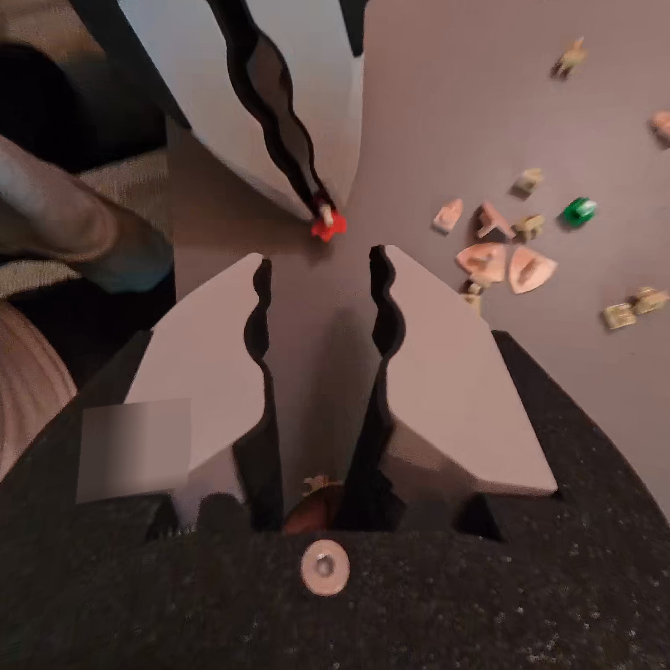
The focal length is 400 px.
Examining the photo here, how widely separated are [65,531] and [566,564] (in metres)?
0.068

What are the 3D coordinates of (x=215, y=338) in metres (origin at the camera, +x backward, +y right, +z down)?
(-0.090, -0.027, 0.000)

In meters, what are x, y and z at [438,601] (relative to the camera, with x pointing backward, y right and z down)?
(-0.051, 0.012, 0.030)

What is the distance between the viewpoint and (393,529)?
0.489ft

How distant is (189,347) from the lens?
0.288 ft

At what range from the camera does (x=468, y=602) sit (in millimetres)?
51

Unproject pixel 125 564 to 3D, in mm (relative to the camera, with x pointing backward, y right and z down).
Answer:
(-53, -26, 27)

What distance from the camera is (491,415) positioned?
76 millimetres

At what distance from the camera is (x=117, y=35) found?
4.50 inches

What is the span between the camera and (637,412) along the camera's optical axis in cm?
14.9

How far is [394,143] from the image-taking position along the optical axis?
0.176 m

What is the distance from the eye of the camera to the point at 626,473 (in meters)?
0.068

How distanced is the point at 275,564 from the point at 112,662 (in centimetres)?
1.8

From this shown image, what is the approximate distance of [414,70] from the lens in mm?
182
